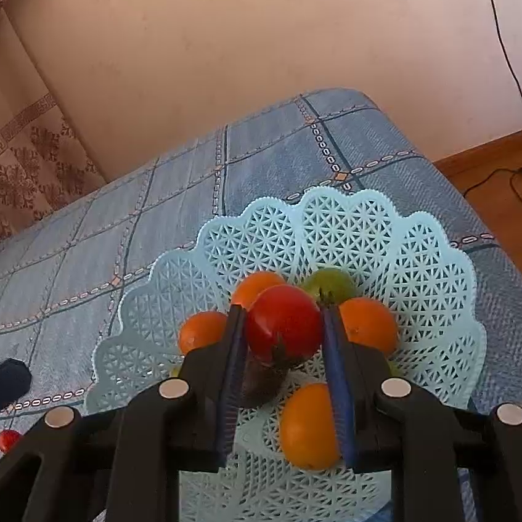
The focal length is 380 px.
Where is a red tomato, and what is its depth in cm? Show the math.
Location: (283, 326)
Opposite edges: (275, 286), (291, 366)
Apparent size = √((291 - 275)² + (366 - 286)²) = 82 px
Real size ≈ 2.6 cm
Distance = focal length × real size / apparent size = 380 × 2.6 / 82 = 12.0 cm
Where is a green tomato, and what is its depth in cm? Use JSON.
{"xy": [328, 285], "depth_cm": 21.6}
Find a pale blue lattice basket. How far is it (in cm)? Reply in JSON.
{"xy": [259, 501], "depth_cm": 13.5}
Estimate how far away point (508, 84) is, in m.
1.17
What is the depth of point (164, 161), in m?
0.57
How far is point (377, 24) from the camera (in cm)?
104.0
